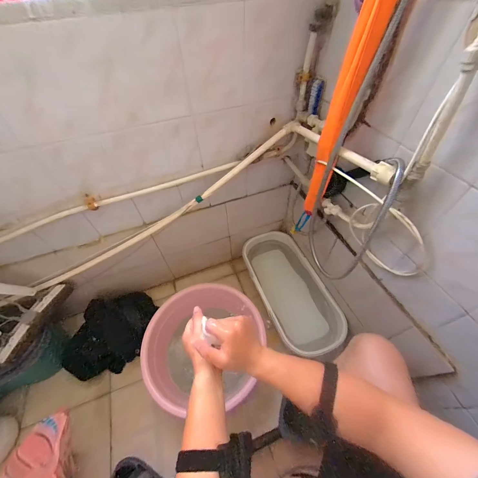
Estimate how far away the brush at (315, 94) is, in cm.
61.2
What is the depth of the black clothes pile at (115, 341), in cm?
89.3
